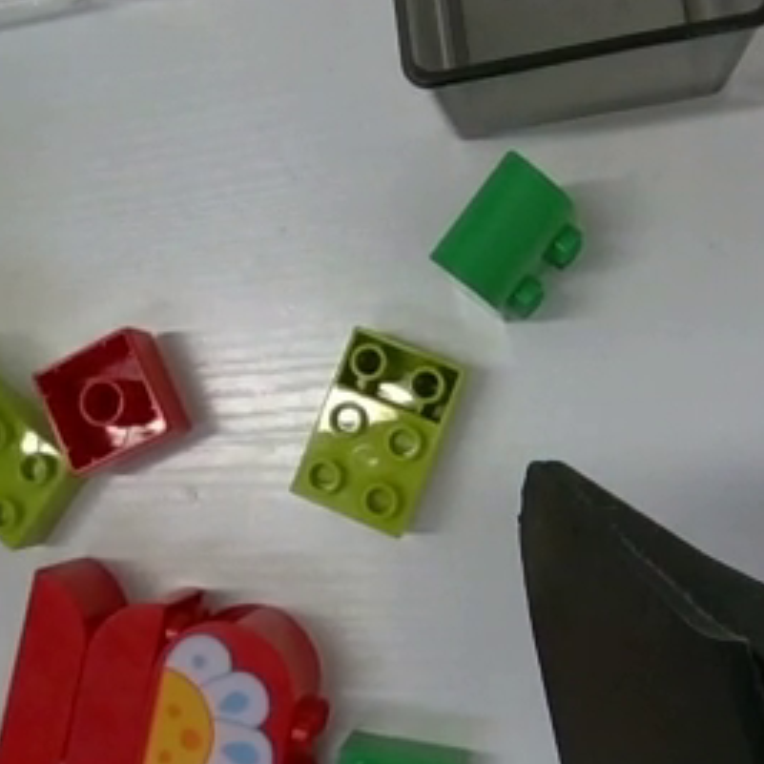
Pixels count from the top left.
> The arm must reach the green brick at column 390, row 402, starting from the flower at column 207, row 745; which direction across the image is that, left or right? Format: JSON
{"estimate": "right"}
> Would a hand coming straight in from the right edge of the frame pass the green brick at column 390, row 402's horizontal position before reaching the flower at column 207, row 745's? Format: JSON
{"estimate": "yes"}
